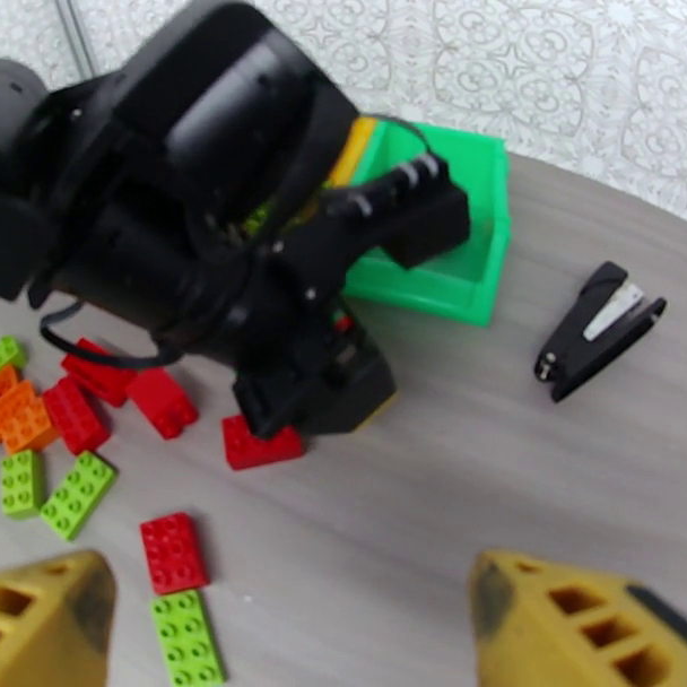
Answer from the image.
If the photo is rotated 90 degrees clockwise, which ends up farther left: the black stapler or the lime brick at (72, 502)?
the lime brick
If a card slides sideways across the lens and the lime brick at (72, 502) is still visible after the black stapler is hidden, which side did the card come from, right or left?
right
Does a band rising from the image's bottom edge touch the black stapler before it touches the lime brick at (72, 502)?
no
Rotate the picture so its left edge becomes the top. Is the lime brick at (72, 502) now above or below the black stapler?
above
